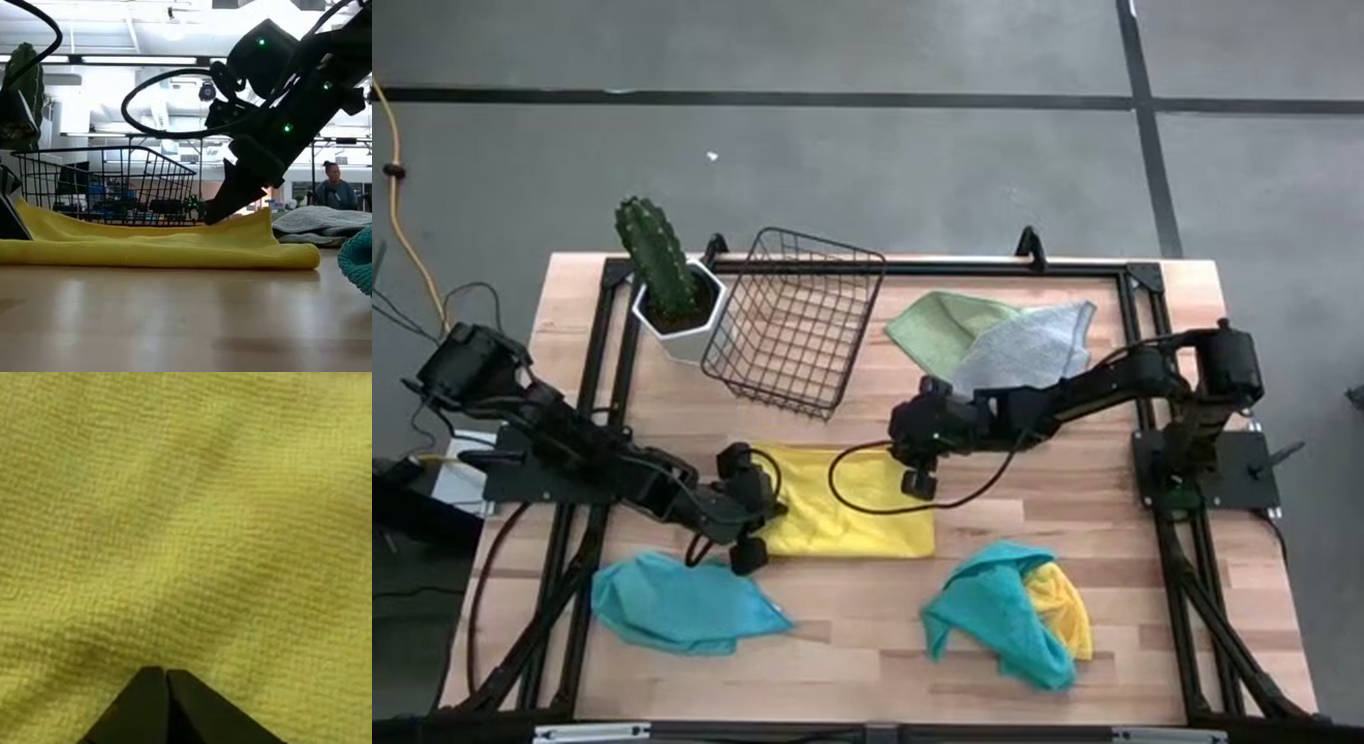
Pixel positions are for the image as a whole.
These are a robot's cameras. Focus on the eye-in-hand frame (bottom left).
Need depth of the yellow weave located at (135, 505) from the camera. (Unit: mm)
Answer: 128
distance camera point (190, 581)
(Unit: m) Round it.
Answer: 0.12
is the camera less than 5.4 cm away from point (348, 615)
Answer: No
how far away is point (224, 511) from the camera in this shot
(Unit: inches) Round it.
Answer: 5
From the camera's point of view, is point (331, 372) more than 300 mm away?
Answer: No
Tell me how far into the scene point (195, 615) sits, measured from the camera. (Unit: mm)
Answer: 115
